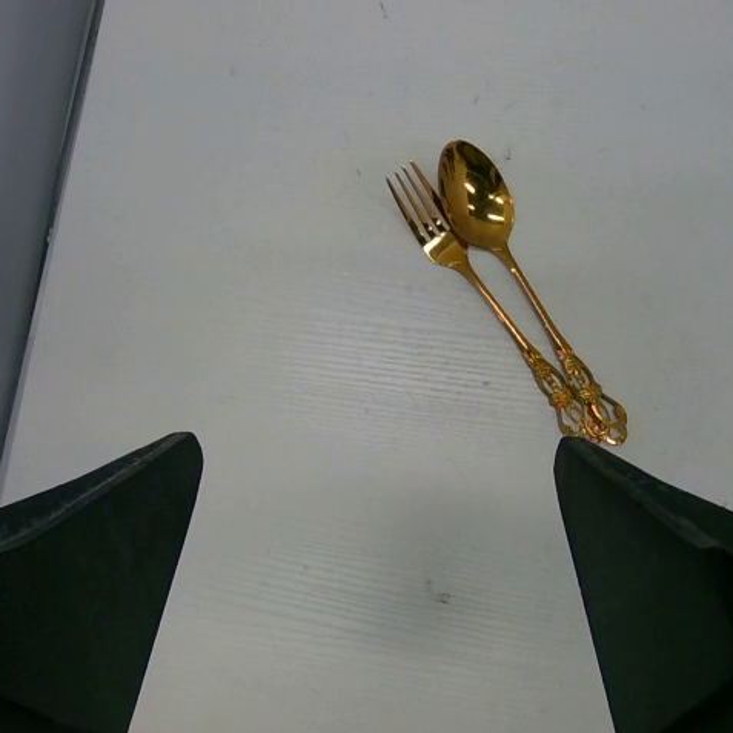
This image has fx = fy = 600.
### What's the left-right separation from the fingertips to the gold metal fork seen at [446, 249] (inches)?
right: 1.3

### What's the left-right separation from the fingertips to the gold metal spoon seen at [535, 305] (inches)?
right: 3.4

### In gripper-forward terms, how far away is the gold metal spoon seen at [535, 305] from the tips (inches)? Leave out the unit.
7.3

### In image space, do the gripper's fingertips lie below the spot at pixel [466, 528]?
no

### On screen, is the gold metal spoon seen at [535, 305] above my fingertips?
yes

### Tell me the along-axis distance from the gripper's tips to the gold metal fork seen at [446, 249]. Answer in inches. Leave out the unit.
8.5

